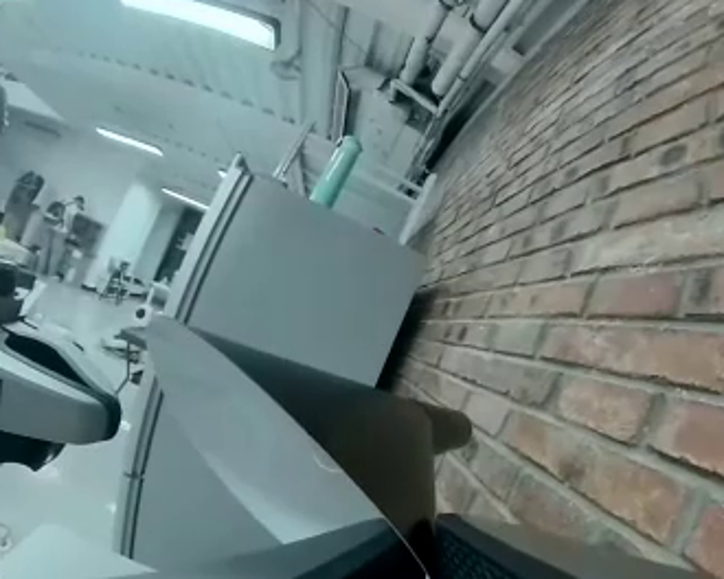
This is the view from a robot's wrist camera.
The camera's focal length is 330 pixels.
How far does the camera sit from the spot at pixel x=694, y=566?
8.9 cm.
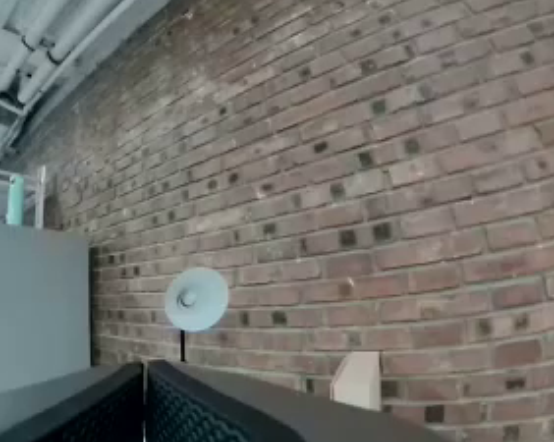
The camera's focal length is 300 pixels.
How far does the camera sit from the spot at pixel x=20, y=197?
80.8 cm.
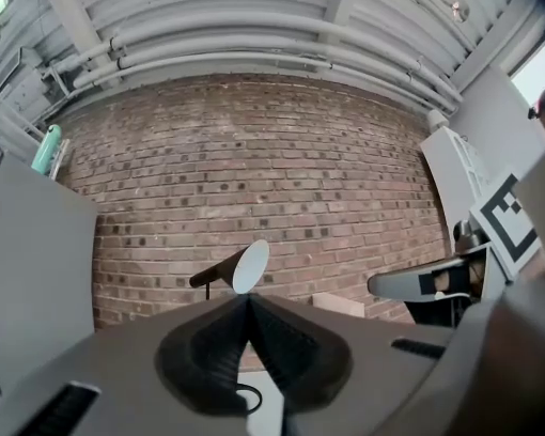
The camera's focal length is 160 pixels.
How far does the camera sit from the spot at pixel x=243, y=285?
40.0 cm.
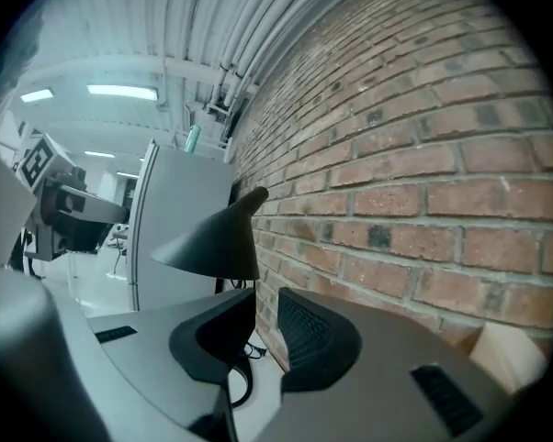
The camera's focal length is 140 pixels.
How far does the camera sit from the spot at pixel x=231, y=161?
135.0 cm.
